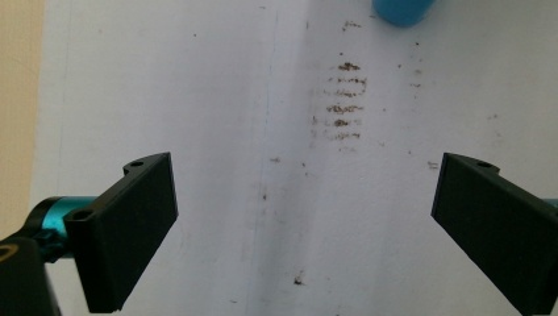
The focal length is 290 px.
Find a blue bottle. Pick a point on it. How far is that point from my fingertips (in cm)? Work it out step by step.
Where the fingertips would meet: at (305, 174), depth ≈ 11.2 cm
Blue bottle: at (403, 12), depth ≈ 20.0 cm
Ahead = object depth - fingertip depth = 20.0 - 11.2 = 8.8 cm
Right of the fingertips ≈ 7.8 cm
Down from the fingertips ≈ -10.9 cm
Total distance = √(ahead² + right² + down²) = √(8.8² + 7.8² + (-10.9)²) = 16.0 cm
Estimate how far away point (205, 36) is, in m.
0.23
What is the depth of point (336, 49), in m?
0.23
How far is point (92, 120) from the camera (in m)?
0.24
